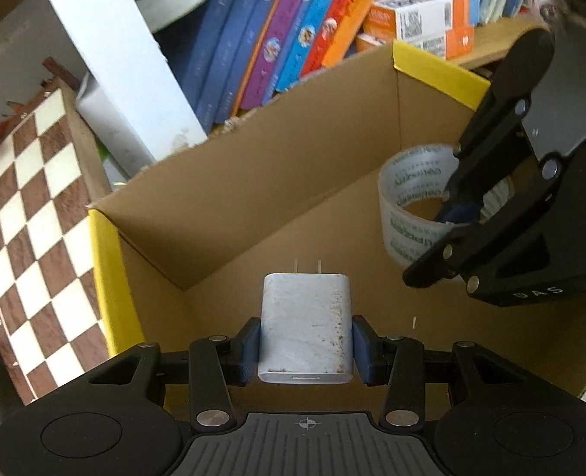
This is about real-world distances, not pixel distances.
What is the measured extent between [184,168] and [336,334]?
0.131 m

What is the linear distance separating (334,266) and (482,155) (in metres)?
0.143

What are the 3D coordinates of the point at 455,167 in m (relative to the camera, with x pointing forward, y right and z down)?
(0.198, 0.111, -0.049)

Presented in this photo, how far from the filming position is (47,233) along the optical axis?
17.7 cm

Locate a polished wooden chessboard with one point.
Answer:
[30,225]

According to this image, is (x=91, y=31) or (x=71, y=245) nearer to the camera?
(x=91, y=31)

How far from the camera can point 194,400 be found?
2.55 inches

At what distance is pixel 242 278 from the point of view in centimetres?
25.5

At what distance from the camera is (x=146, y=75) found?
163mm

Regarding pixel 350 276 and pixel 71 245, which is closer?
pixel 71 245

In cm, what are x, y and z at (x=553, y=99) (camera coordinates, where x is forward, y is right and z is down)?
(8.2, 9.5, -5.3)

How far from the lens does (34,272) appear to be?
173 mm

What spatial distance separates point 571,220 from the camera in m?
0.066

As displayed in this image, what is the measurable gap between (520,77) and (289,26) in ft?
0.755

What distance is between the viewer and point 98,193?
0.194 meters

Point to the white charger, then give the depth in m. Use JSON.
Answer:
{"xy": [305, 328], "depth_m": 0.139}

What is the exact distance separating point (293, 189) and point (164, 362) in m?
0.178

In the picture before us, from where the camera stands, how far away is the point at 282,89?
306 mm

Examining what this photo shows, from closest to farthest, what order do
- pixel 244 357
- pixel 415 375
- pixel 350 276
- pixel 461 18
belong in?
pixel 415 375 → pixel 244 357 → pixel 350 276 → pixel 461 18
